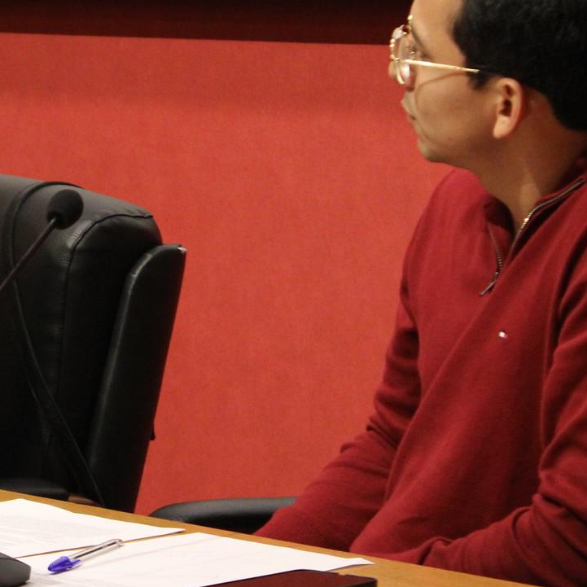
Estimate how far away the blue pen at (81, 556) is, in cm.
312.3
